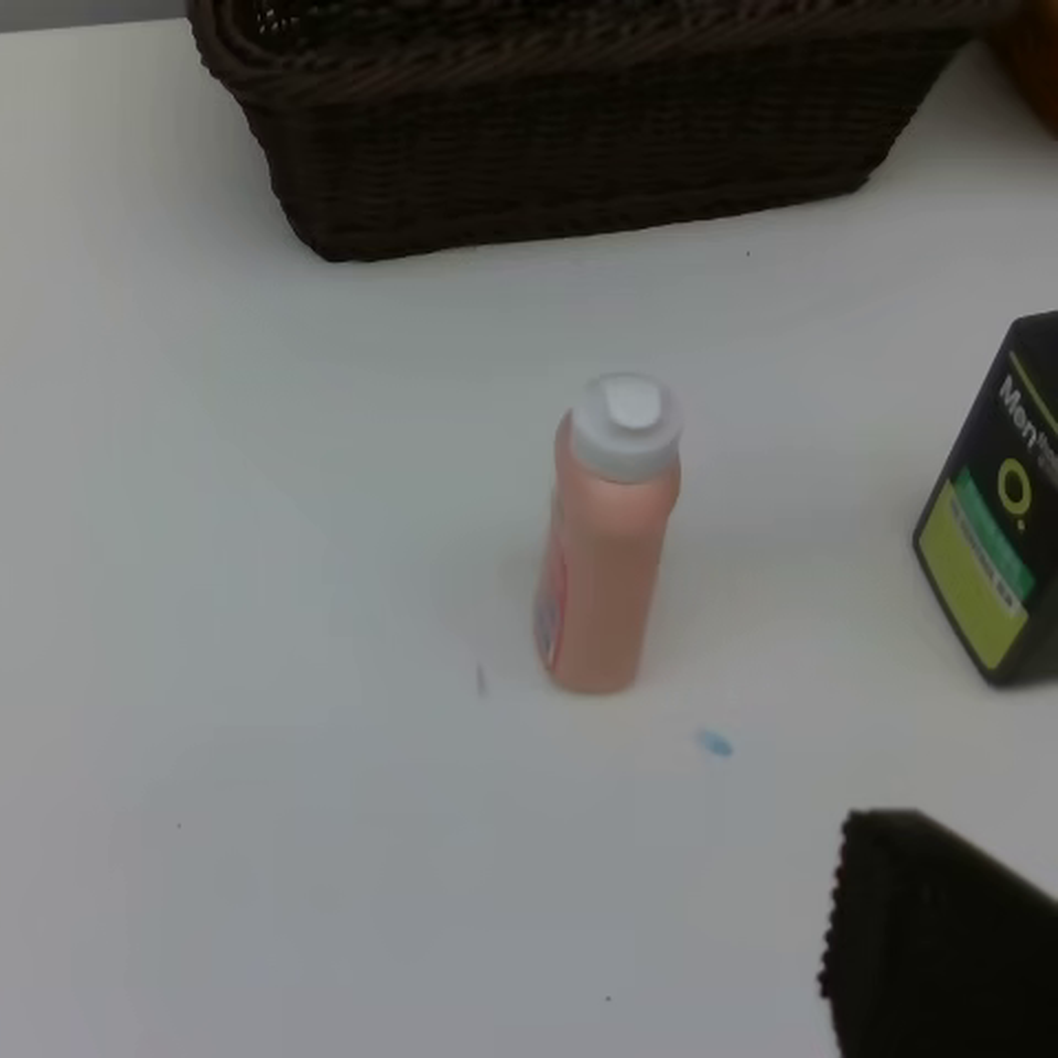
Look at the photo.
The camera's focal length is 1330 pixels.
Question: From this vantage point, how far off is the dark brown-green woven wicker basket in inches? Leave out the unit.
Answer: 19.8

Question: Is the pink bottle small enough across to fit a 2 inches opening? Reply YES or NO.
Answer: YES

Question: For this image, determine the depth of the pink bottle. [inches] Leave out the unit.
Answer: 13.5

